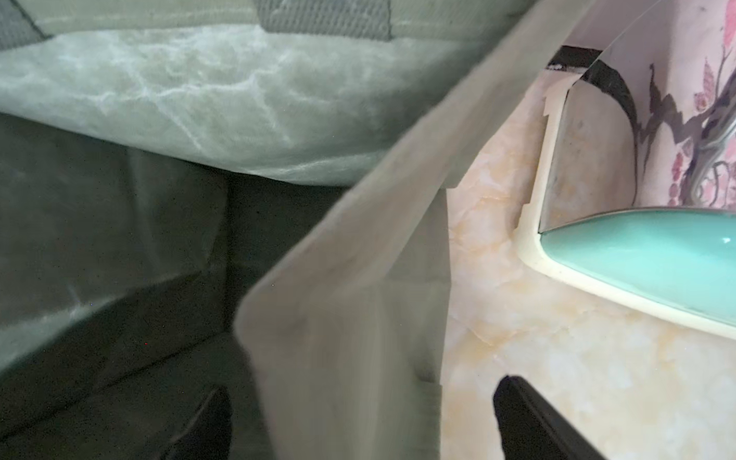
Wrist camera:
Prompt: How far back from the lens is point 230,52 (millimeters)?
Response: 98

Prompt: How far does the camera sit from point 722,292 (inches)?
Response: 8.4

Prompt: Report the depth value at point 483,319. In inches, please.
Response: 13.3

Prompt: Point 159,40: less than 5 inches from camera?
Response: Yes.

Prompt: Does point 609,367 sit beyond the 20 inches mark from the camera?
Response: No.

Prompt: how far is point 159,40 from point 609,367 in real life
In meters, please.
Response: 0.393

